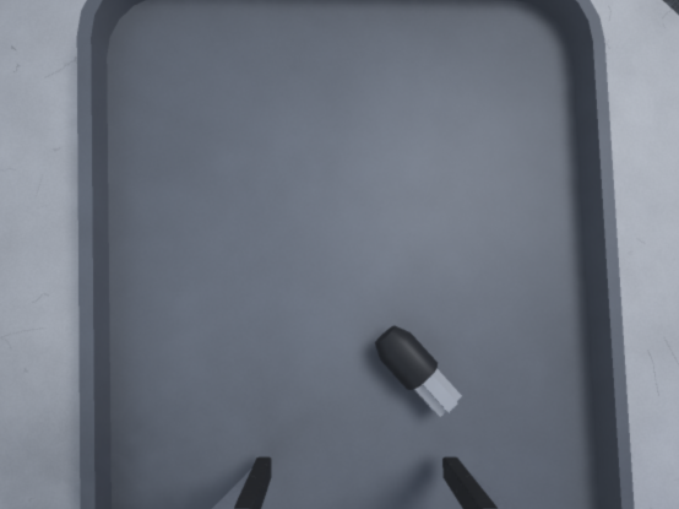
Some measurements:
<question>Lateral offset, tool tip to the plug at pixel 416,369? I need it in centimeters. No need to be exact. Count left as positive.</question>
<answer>-2</answer>
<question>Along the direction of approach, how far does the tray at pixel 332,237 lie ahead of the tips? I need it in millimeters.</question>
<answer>10</answer>
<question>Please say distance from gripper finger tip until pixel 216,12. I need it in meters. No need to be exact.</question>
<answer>0.19</answer>
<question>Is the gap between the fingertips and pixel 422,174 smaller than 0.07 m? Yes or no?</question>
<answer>no</answer>
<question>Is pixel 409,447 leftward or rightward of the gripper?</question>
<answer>right</answer>
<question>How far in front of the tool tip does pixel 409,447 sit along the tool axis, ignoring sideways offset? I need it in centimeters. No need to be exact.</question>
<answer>1</answer>
